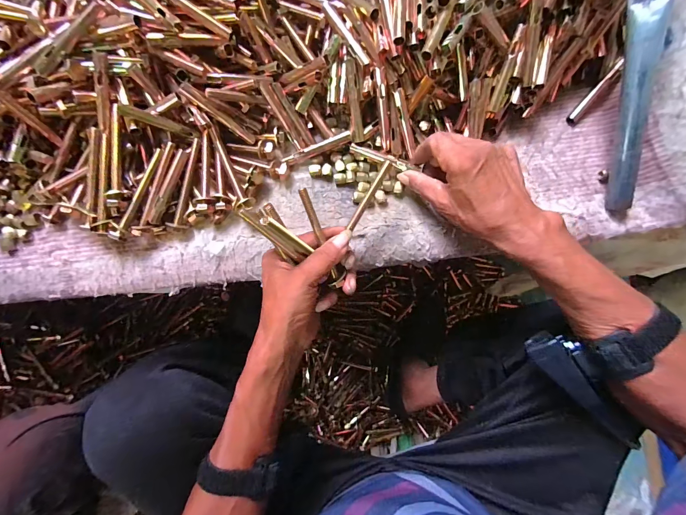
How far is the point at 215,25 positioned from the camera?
31.6cm

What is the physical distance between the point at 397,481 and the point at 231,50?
1.654 feet

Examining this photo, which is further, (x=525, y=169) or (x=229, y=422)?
(x=525, y=169)

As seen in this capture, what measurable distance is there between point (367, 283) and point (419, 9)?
1.657ft

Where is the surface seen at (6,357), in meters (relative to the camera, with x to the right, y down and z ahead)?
(-0.679, 0.202, 0.636)

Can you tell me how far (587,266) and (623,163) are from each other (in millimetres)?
164

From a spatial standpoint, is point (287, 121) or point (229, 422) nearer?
point (229, 422)

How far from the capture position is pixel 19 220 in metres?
0.35

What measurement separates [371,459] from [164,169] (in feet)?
1.48

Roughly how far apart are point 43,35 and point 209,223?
237mm

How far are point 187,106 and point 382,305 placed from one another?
54.9 centimetres

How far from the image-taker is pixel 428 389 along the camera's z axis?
593mm

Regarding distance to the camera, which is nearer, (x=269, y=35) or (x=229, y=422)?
(x=229, y=422)

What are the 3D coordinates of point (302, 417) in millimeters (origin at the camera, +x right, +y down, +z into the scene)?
(-97, 386, 761)

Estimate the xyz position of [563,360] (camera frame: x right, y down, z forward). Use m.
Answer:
(0.209, 0.098, 0.298)

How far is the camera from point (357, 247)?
361 mm

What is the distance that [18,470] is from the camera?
324 millimetres

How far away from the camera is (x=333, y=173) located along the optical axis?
36.9 cm

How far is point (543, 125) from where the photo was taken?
1.279 feet

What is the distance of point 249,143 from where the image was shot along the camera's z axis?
36.0cm

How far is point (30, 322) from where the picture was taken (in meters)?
0.63
